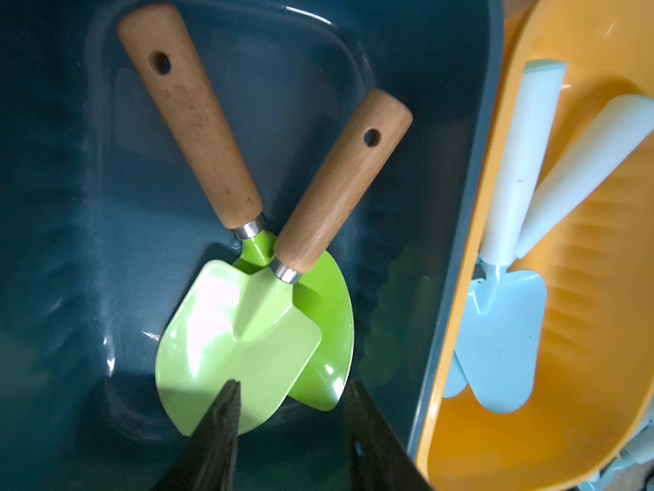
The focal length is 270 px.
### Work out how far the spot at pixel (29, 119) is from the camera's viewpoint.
around 8.7 centimeters

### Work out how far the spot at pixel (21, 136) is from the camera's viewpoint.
around 8.5 centimeters

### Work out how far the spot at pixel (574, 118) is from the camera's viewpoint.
around 18.5 centimeters

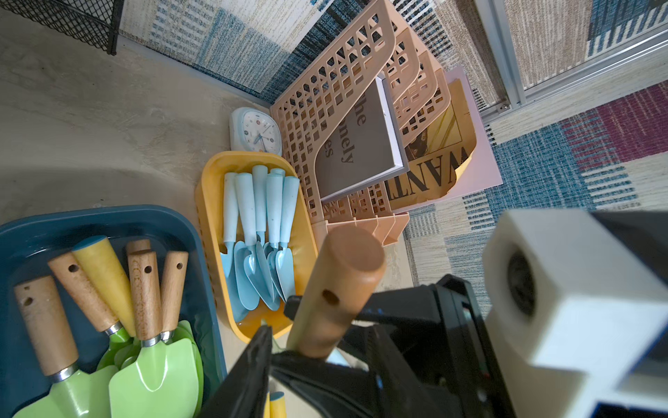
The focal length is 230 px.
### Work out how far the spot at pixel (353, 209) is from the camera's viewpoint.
around 55.9 centimeters

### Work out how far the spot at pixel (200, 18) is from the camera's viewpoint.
around 33.9 centimeters

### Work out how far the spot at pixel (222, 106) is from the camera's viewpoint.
around 41.1 centimeters

